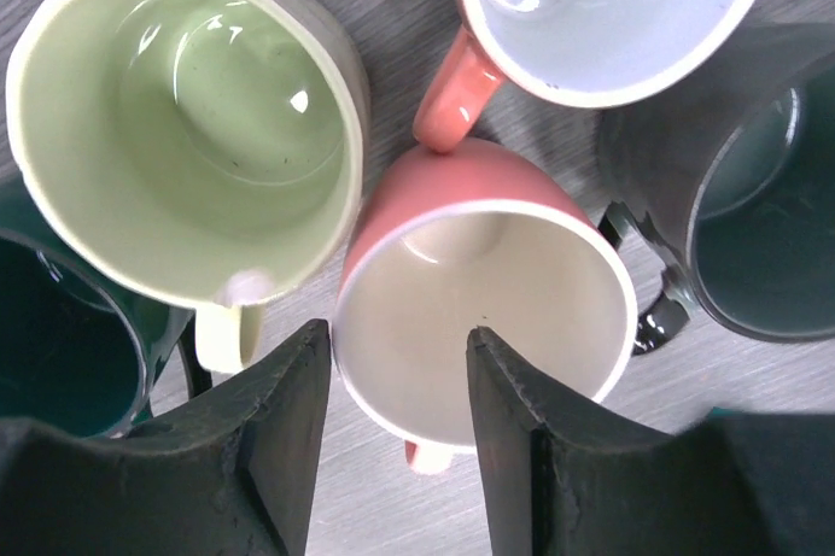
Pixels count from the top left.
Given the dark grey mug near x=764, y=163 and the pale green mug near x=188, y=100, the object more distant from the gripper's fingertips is the dark grey mug.
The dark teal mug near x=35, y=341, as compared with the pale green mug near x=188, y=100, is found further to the left in the image.
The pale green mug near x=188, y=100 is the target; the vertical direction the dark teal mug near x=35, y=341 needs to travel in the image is up.
